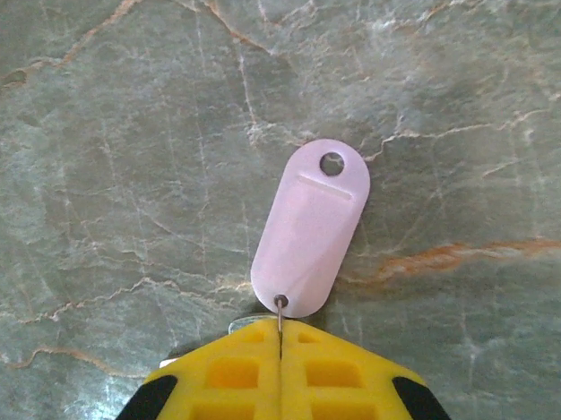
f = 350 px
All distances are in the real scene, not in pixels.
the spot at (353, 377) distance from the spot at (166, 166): 7.6 centimetres.
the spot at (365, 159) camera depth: 8.6 centimetres.
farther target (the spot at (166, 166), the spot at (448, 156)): The spot at (166, 166).
